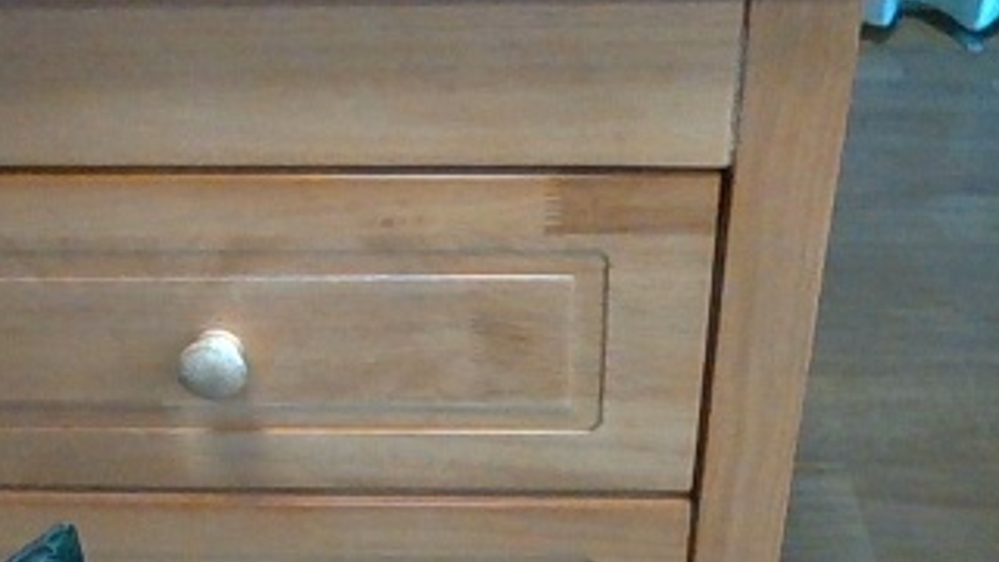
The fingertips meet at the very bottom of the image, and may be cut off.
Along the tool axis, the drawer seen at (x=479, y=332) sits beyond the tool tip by 0.32 m.
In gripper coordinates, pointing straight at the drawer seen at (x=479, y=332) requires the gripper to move down.
